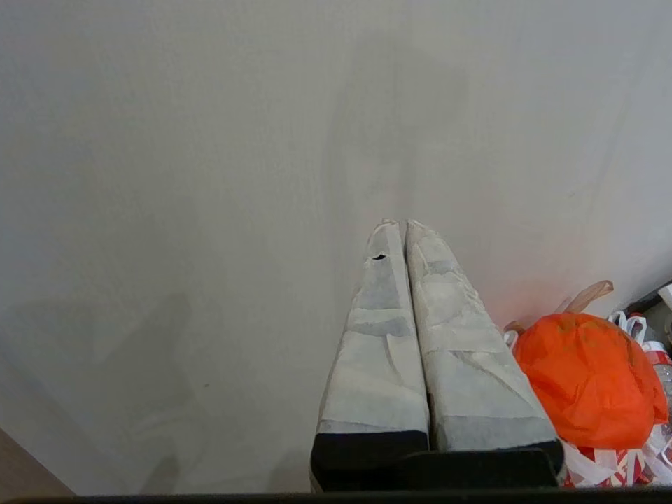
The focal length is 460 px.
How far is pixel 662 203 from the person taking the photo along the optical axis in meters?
0.727

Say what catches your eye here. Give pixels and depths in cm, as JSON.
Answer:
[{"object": "red bag", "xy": [585, 377], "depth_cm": 54.7}]

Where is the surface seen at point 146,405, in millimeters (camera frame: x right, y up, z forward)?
(-171, -139, 421)

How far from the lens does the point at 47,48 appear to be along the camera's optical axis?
0.244 m

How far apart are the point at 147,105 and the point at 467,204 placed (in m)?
0.320

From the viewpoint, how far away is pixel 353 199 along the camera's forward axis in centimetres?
39.8

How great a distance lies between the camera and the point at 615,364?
0.568m

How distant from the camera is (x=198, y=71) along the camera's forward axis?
0.282 m

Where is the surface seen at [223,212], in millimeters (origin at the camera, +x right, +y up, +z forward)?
(-83, 29, 346)

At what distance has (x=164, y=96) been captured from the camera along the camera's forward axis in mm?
280

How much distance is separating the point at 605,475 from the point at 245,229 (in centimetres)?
52.1

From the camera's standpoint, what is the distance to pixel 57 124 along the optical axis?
26.6 centimetres

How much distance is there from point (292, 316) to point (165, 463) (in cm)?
21.1

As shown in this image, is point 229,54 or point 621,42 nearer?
point 229,54

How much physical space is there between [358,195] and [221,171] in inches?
4.83

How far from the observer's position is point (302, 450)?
0.595 m

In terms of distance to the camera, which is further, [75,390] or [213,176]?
[75,390]

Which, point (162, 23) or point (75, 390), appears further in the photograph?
point (75, 390)
